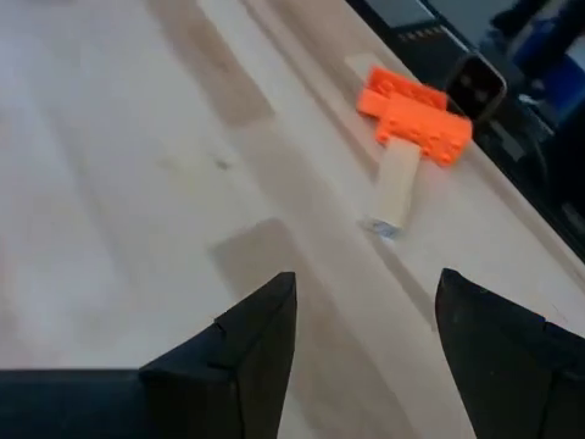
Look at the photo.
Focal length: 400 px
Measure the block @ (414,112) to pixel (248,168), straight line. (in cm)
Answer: That's roughly 12.6 centimetres.
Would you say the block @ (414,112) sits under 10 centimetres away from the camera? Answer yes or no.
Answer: No.
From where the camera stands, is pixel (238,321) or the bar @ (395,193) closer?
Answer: The closer one is pixel (238,321).
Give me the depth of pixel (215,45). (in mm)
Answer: Pixel (215,45) sits about 320 millimetres away.
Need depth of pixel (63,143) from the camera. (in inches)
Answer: Approximately 9.8 inches.
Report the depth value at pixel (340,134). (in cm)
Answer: Roughly 29.5 centimetres.
